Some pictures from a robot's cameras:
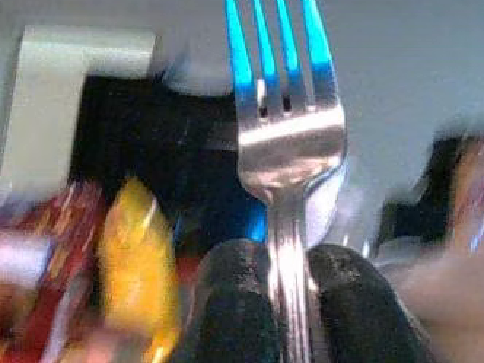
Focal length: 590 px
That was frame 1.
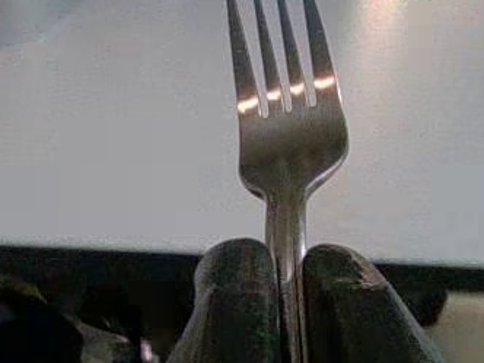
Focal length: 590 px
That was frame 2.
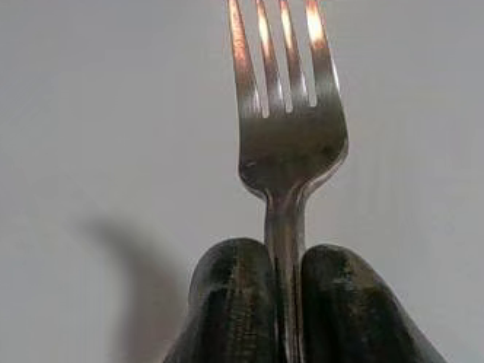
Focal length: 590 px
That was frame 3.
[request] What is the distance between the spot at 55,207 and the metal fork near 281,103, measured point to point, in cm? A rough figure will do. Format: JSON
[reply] {"estimate_cm": 8}
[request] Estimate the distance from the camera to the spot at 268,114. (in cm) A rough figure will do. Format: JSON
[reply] {"estimate_cm": 12}
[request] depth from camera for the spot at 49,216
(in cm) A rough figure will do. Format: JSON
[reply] {"estimate_cm": 17}
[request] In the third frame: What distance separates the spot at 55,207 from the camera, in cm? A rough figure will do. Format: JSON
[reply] {"estimate_cm": 17}
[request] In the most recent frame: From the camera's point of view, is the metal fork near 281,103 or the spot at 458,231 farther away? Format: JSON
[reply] {"estimate": "spot at 458,231"}
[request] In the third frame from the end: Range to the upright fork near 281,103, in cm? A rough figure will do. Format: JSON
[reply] {"estimate_cm": 13}
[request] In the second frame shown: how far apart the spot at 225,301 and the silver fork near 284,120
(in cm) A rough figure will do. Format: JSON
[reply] {"estimate_cm": 6}
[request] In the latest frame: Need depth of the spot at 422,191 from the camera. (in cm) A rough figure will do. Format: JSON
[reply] {"estimate_cm": 19}
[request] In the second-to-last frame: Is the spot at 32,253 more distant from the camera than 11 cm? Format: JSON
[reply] {"estimate": true}
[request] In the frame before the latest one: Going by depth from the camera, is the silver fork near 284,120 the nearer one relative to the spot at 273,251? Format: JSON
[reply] {"estimate": false}
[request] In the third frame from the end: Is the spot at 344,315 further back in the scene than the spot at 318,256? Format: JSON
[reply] {"estimate": false}
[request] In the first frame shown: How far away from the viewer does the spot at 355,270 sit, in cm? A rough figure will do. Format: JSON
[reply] {"estimate_cm": 8}
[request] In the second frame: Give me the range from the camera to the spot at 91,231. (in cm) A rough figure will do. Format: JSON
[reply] {"estimate_cm": 23}
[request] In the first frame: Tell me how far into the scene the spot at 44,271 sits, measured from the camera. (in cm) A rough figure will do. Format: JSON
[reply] {"estimate_cm": 54}
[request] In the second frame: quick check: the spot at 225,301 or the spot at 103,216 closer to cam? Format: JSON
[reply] {"estimate": "spot at 225,301"}
